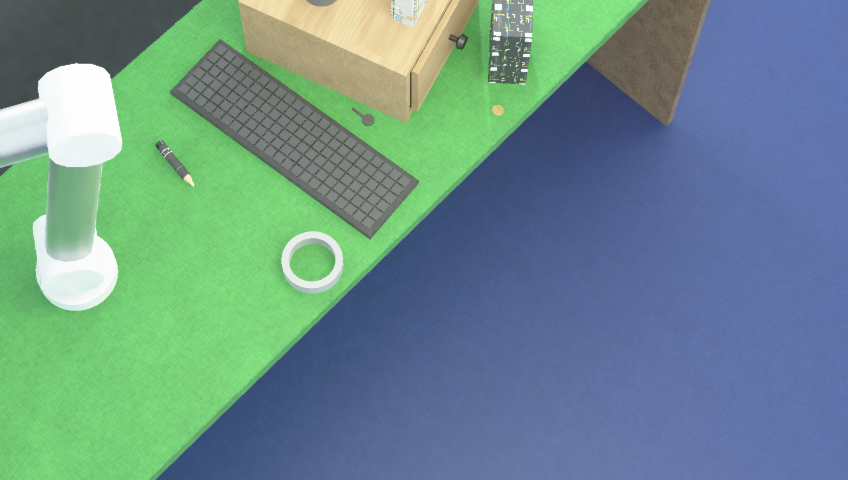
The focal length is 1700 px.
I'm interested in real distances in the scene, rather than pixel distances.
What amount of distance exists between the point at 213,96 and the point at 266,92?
3.54 inches

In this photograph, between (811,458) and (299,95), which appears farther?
(811,458)

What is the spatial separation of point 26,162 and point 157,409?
49.3cm

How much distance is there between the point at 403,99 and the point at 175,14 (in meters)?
0.880

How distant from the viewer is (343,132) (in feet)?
9.326

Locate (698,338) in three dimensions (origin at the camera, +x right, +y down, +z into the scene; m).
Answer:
(0.582, 0.209, 3.595)

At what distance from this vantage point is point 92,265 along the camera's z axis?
8.629ft

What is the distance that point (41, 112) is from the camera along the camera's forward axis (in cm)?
225.2

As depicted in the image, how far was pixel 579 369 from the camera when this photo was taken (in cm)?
356.6

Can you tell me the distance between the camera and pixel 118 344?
2713 millimetres

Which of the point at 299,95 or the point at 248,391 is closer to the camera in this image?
the point at 299,95

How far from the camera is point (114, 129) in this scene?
2.249 m

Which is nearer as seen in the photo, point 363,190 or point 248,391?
point 363,190

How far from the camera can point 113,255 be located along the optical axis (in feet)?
8.982

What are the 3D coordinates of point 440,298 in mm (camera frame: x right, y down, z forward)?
(35, 125, 3625)

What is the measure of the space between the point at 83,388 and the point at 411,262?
3.656ft

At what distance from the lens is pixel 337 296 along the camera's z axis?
108.27 inches
